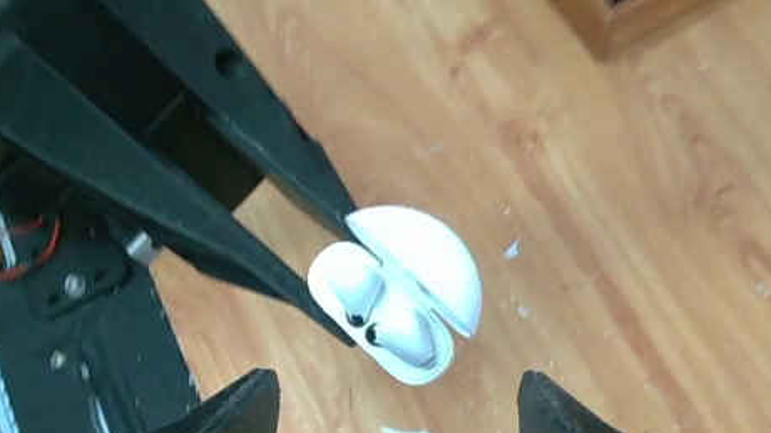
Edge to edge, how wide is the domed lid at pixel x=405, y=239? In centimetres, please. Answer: Approx. 1.7 centimetres
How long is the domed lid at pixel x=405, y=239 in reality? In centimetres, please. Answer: Approx. 3.8 centimetres
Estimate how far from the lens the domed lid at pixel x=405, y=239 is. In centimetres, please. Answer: Approx. 16.9 centimetres
